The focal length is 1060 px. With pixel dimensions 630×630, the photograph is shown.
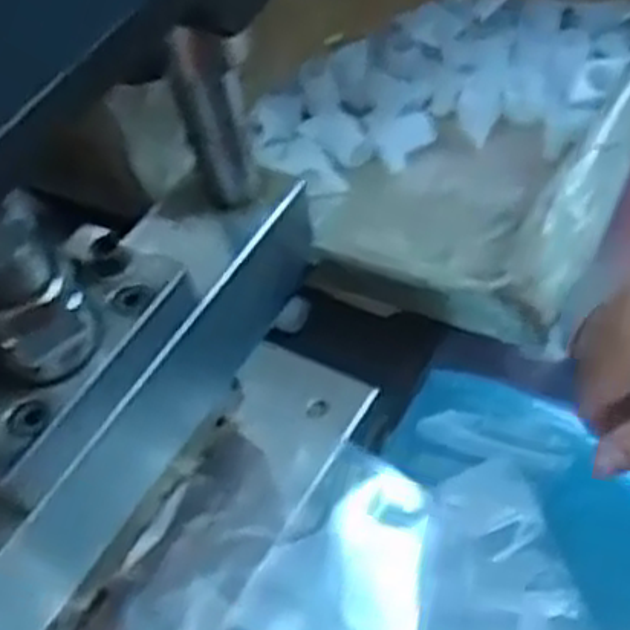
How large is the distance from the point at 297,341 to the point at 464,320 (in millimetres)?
89

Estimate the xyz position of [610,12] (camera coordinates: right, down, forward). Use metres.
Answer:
(0.152, -0.156, 0.530)

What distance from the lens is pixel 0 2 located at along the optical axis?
0.197 meters

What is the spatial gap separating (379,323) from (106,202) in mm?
157

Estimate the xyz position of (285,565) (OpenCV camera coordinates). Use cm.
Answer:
(-1.0, 9.1, 39.5)

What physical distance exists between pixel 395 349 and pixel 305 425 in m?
0.068

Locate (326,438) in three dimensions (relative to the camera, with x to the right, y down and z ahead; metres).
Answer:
(0.006, 0.054, 0.472)

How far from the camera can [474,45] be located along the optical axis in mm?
550

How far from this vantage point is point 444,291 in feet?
1.471

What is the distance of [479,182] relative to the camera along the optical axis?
0.524 metres

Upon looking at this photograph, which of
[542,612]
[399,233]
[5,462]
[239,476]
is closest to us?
[5,462]

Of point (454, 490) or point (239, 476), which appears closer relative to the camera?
point (239, 476)

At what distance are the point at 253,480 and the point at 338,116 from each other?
209 mm

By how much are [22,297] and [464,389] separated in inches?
15.85

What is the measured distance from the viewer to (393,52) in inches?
21.96

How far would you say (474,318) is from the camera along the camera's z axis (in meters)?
0.462

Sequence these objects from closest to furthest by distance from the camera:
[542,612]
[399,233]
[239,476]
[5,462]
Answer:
[5,462], [239,476], [399,233], [542,612]

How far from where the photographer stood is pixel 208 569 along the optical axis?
395 mm

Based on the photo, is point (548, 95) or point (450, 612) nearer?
point (548, 95)

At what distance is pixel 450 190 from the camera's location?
1.715 ft

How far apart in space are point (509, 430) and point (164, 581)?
30.5 centimetres

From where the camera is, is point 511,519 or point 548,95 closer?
point 548,95

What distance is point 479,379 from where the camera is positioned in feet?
2.107
